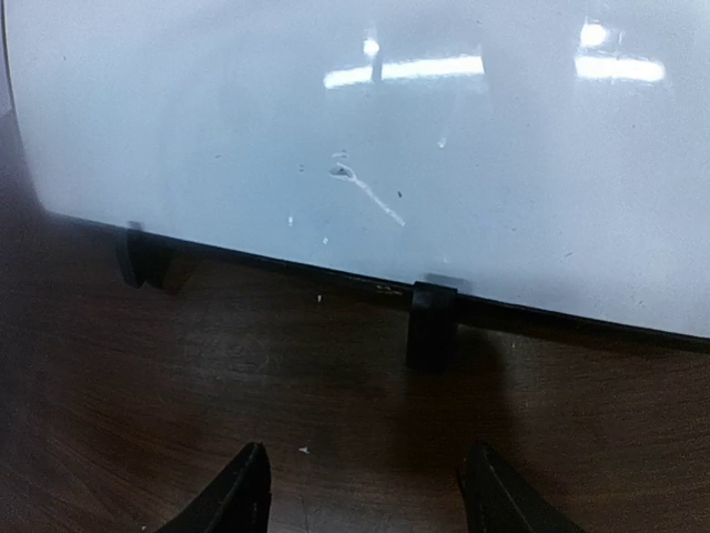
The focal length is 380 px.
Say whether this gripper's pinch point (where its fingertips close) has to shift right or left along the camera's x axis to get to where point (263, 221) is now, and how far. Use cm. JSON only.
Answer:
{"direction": "left", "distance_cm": 3.6}

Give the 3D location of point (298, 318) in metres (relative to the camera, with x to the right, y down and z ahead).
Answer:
(-0.026, 0.023, 0.158)

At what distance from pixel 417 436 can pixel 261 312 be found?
0.280 feet

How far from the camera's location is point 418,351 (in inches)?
4.97

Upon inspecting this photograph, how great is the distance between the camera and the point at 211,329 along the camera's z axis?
0.550ft

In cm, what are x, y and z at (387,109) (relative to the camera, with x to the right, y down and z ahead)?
(0.7, -4.1, 9.4)

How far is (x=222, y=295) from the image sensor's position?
17.1 centimetres

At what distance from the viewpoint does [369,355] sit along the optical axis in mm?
145

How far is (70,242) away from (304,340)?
0.692 feet

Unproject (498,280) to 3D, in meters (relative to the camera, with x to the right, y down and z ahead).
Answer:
(0.040, 0.005, 0.105)

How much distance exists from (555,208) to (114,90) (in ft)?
0.572

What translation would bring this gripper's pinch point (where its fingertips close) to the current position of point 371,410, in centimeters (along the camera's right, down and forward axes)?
(0.2, 0.2, 4.7)

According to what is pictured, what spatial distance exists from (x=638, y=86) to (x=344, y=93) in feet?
0.253

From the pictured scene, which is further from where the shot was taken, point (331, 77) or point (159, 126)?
point (159, 126)

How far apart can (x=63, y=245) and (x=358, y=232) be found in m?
0.251

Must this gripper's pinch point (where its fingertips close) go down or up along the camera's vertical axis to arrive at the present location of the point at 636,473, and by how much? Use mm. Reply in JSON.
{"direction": "down", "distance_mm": 27}

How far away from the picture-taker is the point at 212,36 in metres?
0.101

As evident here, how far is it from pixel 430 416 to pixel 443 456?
0.017 m

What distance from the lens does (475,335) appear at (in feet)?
0.449

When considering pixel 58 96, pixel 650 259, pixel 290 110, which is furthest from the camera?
pixel 58 96

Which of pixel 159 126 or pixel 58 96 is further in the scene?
pixel 58 96

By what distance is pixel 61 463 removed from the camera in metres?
0.173

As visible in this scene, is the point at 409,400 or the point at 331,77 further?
the point at 409,400

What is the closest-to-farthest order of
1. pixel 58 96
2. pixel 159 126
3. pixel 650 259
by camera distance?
pixel 650 259 → pixel 159 126 → pixel 58 96

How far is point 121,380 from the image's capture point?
175mm

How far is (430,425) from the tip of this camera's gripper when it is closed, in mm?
47

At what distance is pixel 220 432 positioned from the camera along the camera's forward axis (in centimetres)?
15.2
